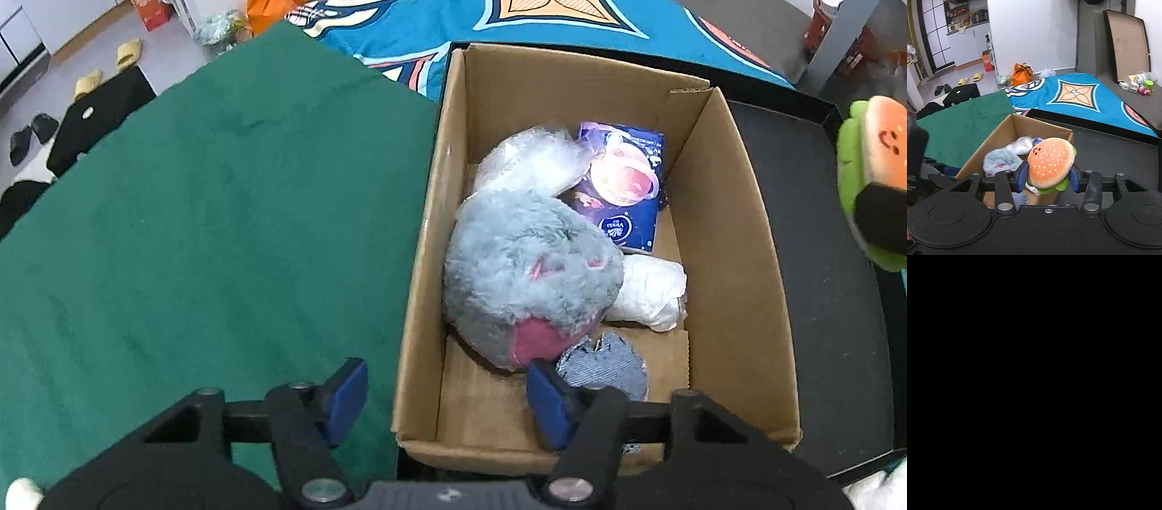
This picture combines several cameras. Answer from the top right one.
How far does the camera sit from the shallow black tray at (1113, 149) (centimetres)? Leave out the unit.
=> 32.5
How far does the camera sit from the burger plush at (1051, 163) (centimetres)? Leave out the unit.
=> 11.6
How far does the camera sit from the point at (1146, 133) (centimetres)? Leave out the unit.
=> 33.5
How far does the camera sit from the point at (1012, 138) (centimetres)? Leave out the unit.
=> 35.0
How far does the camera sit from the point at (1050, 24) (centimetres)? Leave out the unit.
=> 118.2
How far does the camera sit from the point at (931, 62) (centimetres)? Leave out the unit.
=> 226.4
